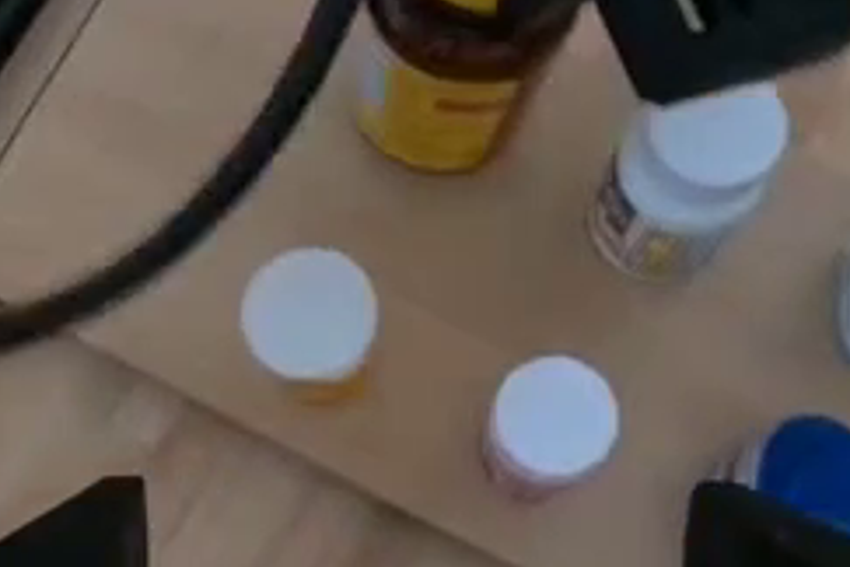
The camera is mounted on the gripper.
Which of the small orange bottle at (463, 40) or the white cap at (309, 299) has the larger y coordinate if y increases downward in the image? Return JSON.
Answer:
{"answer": "the white cap"}
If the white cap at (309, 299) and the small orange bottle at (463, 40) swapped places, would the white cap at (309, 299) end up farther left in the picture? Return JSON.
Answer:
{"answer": "no"}
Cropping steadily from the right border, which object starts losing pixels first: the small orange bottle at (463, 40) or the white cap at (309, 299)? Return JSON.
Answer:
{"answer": "the small orange bottle"}
